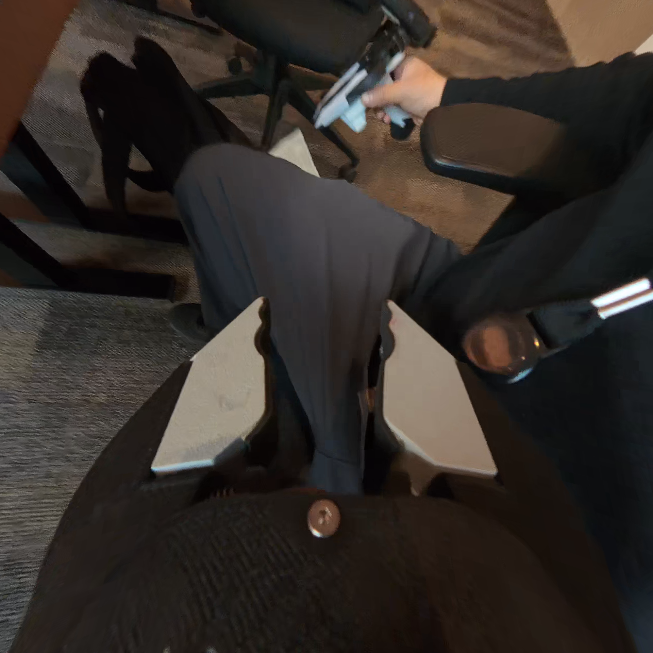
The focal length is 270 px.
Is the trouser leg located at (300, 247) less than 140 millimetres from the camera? No.
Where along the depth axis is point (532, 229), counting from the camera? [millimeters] Point (532, 229) is at a depth of 186 millimetres.
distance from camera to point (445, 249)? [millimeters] As far as I can tell, point (445, 249) is 262 millimetres from the camera.
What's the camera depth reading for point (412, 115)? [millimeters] In camera coordinates, point (412, 115) has a depth of 412 millimetres.
